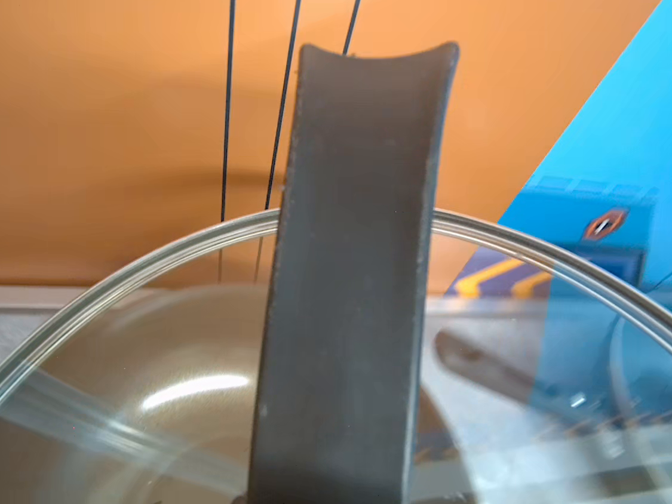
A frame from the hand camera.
> Tell me how far into the scene the spot at pixel column 420, row 92 sits, measured from the camera.
[a] 10 centimetres
[b] 18 centimetres
a
> Tell me how far into the scene the spot at pixel column 220, row 45 sits, measured from the camera.
[a] 44 centimetres
[b] 76 centimetres
[c] 26 centimetres
c
> Tell me how far into the scene the spot at pixel column 637, row 36 sits, measured from the camera.
[a] 30 centimetres
[b] 16 centimetres
a
> Tell me how far into the scene the spot at pixel column 164, row 2 sits, measured from the camera.
[a] 24 centimetres
[b] 45 centimetres
a
> Tell me how far into the scene the spot at pixel column 415, row 238 sits, measured from the camera.
[a] 12 centimetres
[b] 4 centimetres
[c] 6 centimetres
[d] 8 centimetres
d
